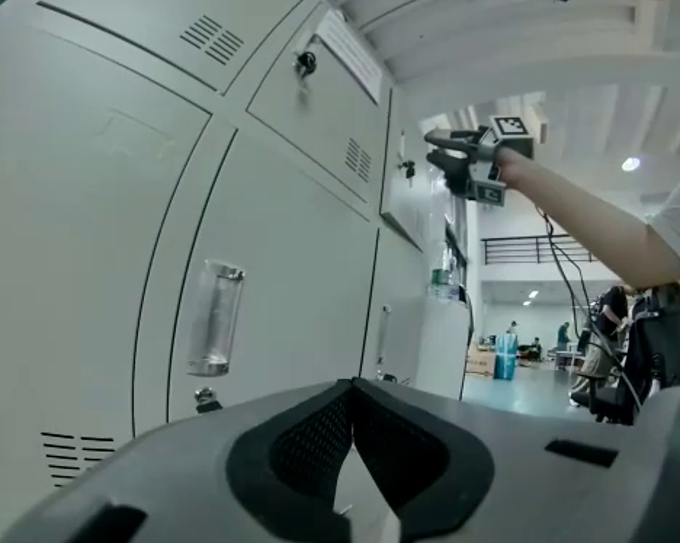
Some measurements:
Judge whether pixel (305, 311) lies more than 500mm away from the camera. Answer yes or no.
No.
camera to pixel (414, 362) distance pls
548mm.
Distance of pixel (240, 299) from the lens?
212mm.
